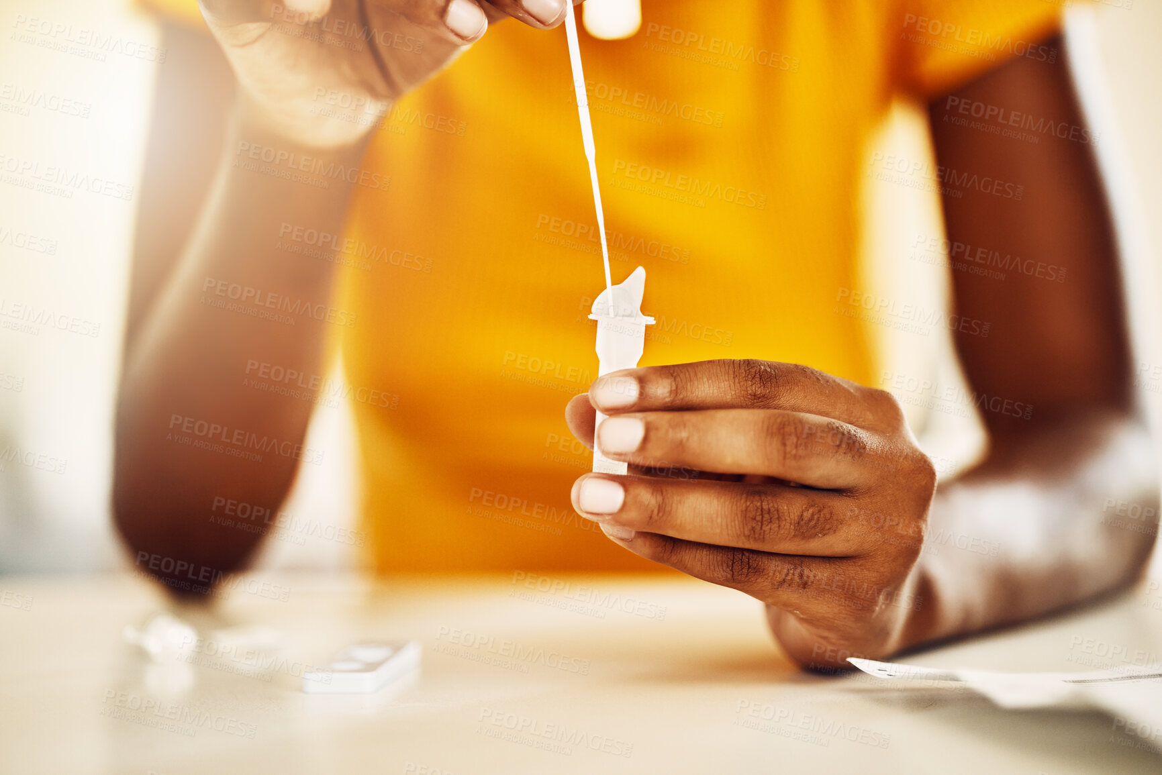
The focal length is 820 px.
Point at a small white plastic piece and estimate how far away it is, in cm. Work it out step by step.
Position in the image: (619, 343)
Endpoints: (603, 473), (636, 268)
Size in the image = √((636 − 603)² + (473 − 268)²) = 208 px
Actual size ≈ 6.0 cm
Depth = focal length × actual size ÷ size in the image = 820 × 6.0 ÷ 208 = 23.7 cm
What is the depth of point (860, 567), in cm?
25.5
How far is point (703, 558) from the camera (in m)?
0.247
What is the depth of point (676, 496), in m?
0.233
